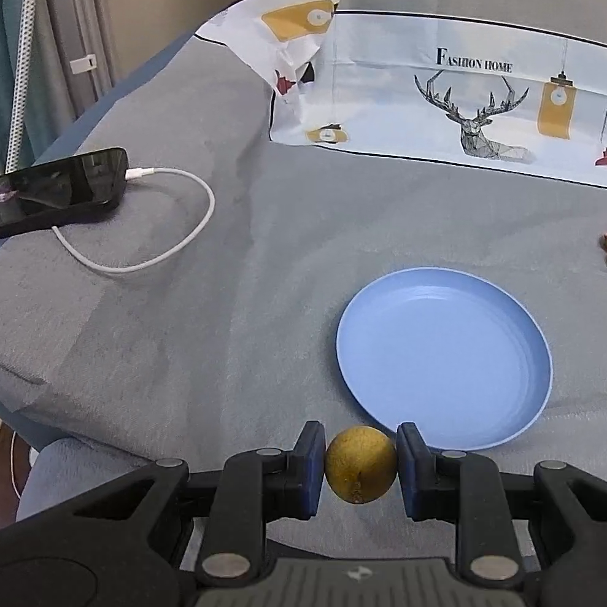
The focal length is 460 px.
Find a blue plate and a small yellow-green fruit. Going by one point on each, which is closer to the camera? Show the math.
Blue plate: pixel (441, 305), depth ≈ 44.1 cm
Small yellow-green fruit: pixel (359, 465), depth ≈ 12.7 cm
Depths: 12.7 < 44.1
Closer: small yellow-green fruit
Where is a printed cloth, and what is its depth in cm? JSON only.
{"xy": [499, 97], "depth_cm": 66.6}
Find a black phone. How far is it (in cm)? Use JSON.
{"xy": [39, 198], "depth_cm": 26.3}
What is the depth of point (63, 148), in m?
0.322
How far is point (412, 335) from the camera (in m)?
0.419
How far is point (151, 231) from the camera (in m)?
0.298
